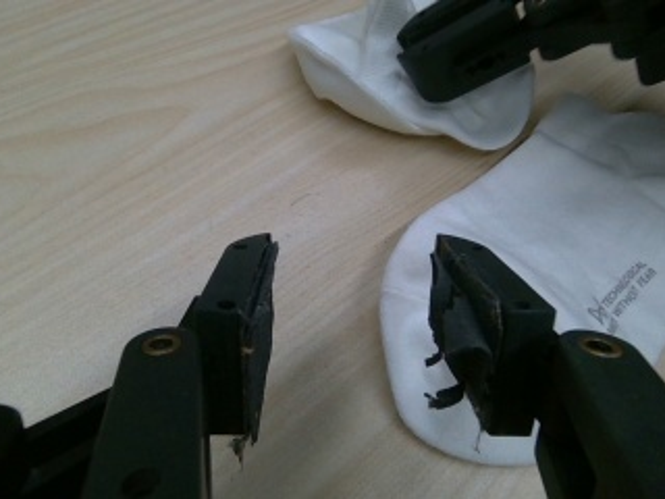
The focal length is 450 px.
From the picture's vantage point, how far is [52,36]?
18.2 cm

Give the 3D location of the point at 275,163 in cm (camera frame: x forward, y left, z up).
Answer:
(16.5, 2.1, 3.2)

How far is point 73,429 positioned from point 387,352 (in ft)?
0.278

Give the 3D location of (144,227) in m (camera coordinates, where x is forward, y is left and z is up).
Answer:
(0.143, 0.060, 0.007)

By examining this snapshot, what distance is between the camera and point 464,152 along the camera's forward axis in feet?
0.603

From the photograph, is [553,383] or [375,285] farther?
[375,285]

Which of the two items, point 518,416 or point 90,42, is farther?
point 90,42

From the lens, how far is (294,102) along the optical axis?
18.4 centimetres

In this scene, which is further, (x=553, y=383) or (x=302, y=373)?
(x=302, y=373)

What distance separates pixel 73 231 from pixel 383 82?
0.122m

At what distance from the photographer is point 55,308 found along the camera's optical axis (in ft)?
0.408

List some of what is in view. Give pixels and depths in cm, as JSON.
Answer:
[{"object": "plain sock", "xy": [364, 63], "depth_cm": 17.5}]

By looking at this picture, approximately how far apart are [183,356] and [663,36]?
0.572 feet

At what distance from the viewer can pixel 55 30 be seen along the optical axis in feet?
0.604

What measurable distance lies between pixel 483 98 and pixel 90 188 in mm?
150

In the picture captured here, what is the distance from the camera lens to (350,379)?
128 millimetres

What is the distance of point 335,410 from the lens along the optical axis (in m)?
0.123

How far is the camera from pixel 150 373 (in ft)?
0.205
